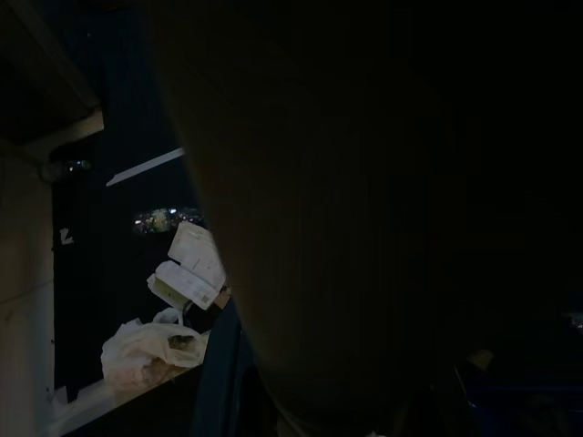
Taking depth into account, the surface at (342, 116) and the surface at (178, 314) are 27 inches apart.
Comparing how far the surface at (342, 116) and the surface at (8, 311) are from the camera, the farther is the surface at (8, 311).
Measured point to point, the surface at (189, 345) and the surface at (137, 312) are 6 inches apart.
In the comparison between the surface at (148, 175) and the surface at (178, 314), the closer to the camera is the surface at (178, 314).
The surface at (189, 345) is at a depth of 24 inches.
